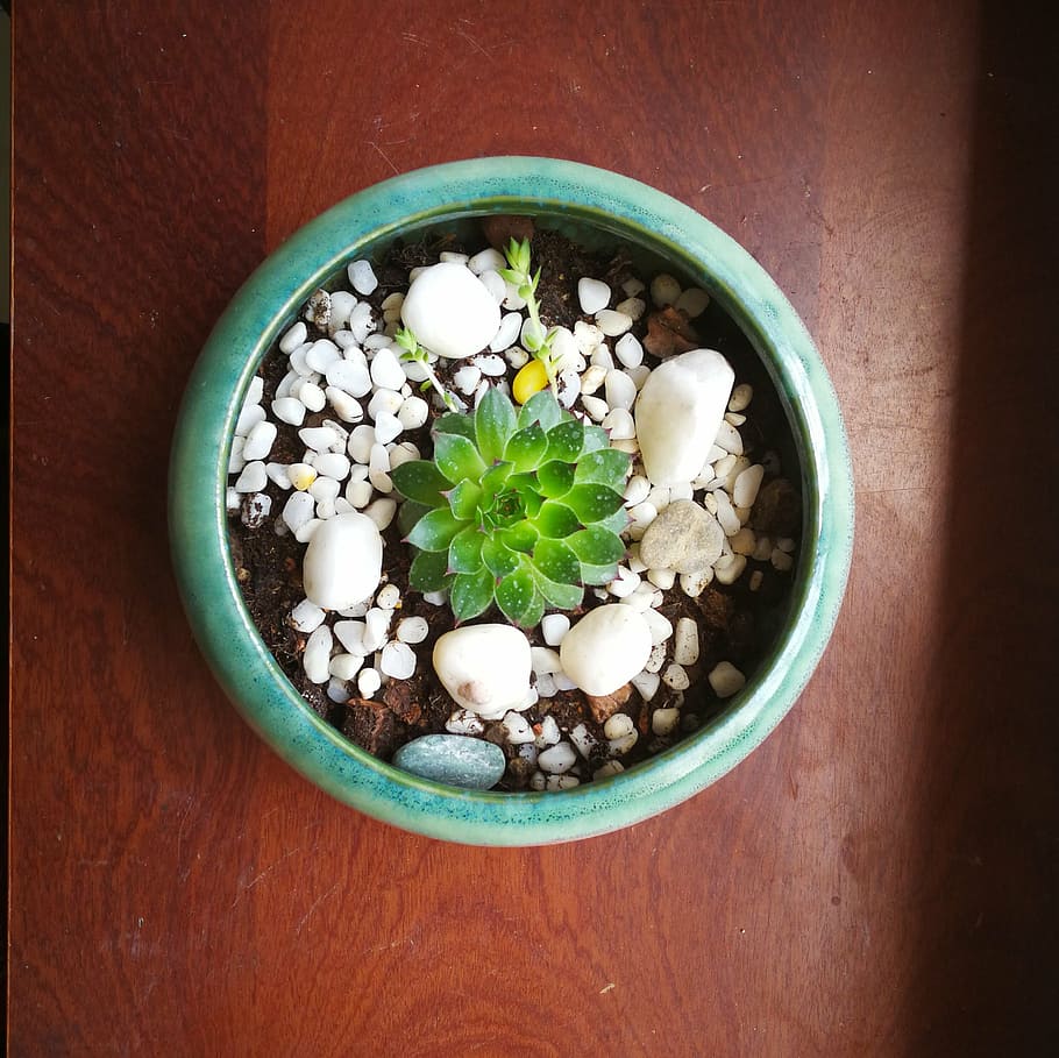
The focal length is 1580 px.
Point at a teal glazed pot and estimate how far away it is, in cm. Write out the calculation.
Position in the image: (588, 222)
Opposite edges: (397, 823), (602, 171)
Apparent size = sqrt((602 - 397)**2 + (823 - 171)**2) = 683 px
Actual size ~ 17.4 cm
Depth = focal length * actual size / apparent size = 1580 * 17.4 / 683 = 40.3 cm
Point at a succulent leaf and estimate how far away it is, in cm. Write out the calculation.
Position in the image: (494, 424)
Opposite edges: (490, 462), (496, 388)
Apparent size = sqrt((496 - 490)**2 + (462 - 388)**2) = 74 px
Actual size ~ 1.9 cm
Depth = focal length * actual size / apparent size = 1580 * 1.9 / 74 = 40.6 cm
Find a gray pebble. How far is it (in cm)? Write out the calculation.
Position in the image: (453, 760)
Opposite edges: (395, 753), (504, 767)
Apparent size = sqrt((504 - 395)**2 + (767 - 753)**2) = 110 px
Actual size ~ 3.0 cm
Depth = focal length * actual size / apparent size = 1580 * 3.0 / 110 = 43.1 cm
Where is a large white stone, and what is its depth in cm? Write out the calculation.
Position in the image: (682, 414)
Opposite edges: (656, 484), (705, 349)
Apparent size = sqrt((705 - 656)**2 + (484 - 349)**2) = 144 px
Actual size ~ 3.8 cm
Depth = focal length * actual size / apparent size = 1580 * 3.8 / 144 = 41.7 cm
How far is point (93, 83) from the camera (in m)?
0.459
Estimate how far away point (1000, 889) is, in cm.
48.9
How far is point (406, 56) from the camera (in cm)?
47.3
